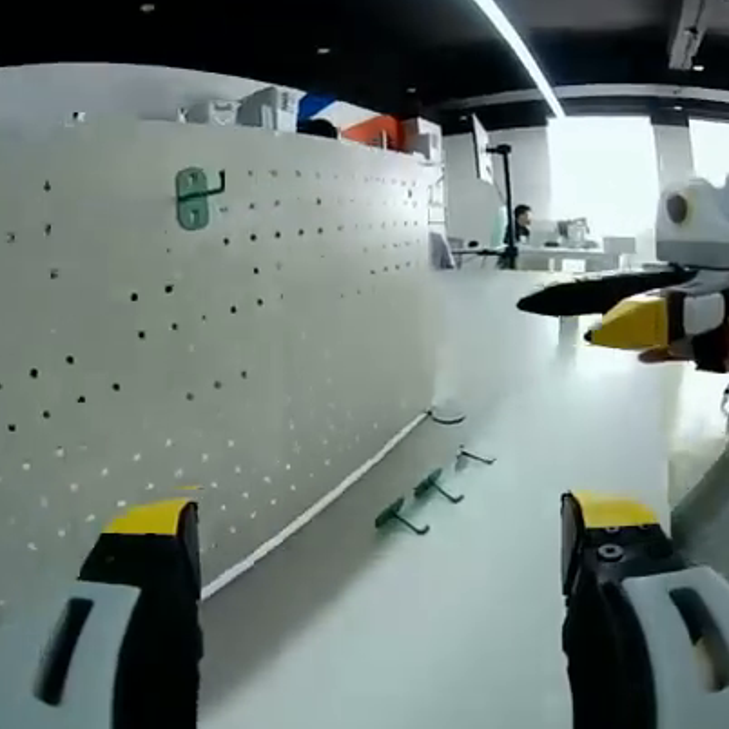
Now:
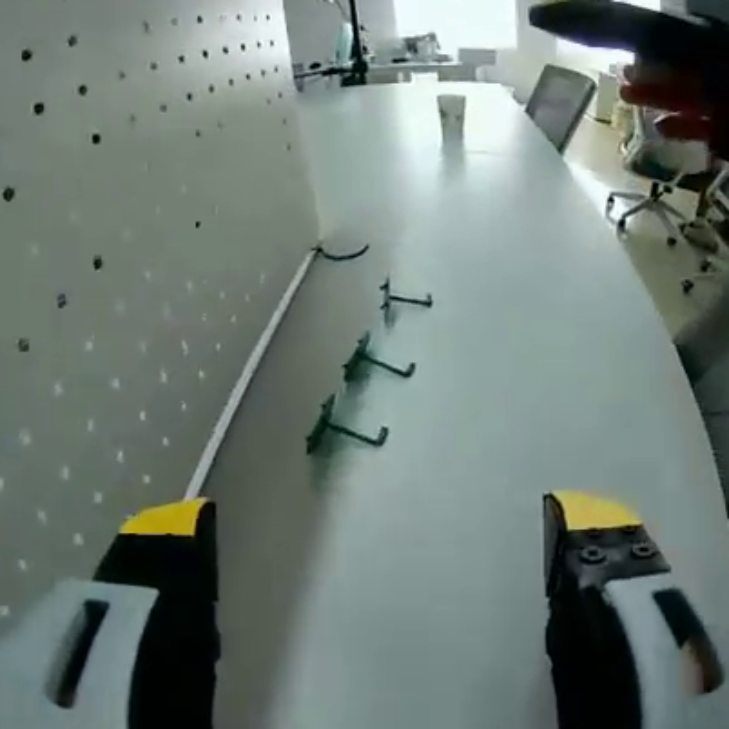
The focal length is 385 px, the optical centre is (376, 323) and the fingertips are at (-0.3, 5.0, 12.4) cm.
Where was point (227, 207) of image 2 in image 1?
[357, 357]
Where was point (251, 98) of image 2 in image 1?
[386, 281]
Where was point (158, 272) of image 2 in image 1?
[291, 397]
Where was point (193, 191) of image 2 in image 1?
[330, 339]
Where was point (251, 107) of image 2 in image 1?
[385, 286]
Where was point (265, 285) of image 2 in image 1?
[375, 432]
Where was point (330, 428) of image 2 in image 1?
[395, 517]
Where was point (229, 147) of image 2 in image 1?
[365, 312]
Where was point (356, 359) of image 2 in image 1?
[426, 484]
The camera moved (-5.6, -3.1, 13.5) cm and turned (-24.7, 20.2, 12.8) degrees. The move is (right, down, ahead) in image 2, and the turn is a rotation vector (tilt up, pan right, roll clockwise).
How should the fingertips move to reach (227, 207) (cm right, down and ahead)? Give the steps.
In image 1: (357, 357)
Lens distortion: too large to triangulate
Depth by eye ≈ 24.1 cm
Right of the camera ≈ -10.2 cm
Down from the camera ≈ -7.9 cm
From the fingertips = (right, down, depth) − fingertips = (-10.2, -7.9, 24.1) − (-0.3, 5.0, 12.4) = (-9.9, -12.9, 11.7) cm
Is that point where the fingertips would close? no
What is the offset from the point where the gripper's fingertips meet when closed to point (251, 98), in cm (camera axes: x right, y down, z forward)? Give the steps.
In image 1: (386, 281)
Lens distortion: too large to triangulate
Depth by eye ≈ 24.5 cm
Right of the camera ≈ -9.5 cm
Down from the camera ≈ -17.1 cm
From the fingertips = (right, down, depth) − fingertips = (-9.5, -17.1, 24.5) − (-0.3, 5.0, 12.4) = (-9.2, -22.1, 12.1) cm
Is that point where the fingertips would close? no
